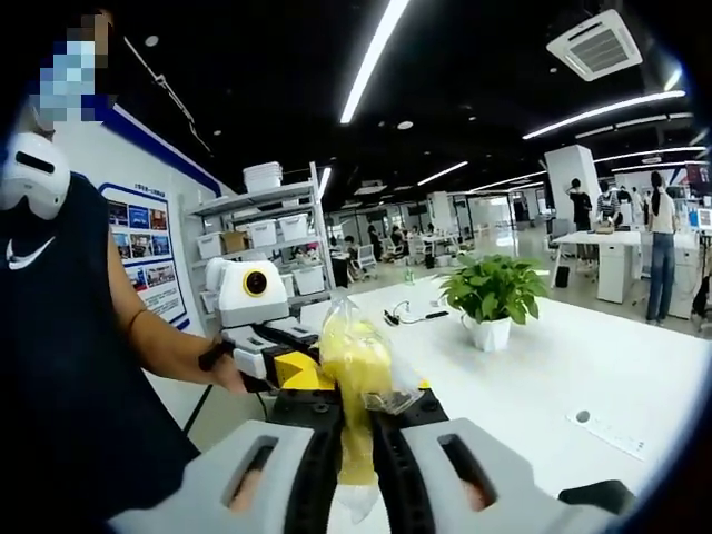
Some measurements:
the point at (552, 273) to the point at (493, 376) dist (meters) ... 4.22
the point at (511, 181) distance from viewpoint (meters) ... 5.01
the point at (213, 392) distance from viewpoint (meters) ... 1.72
sensor-to-point at (304, 112) distance (meters) ... 2.46
true distance the point at (493, 365) to the point at (511, 181) (meters) ... 6.25
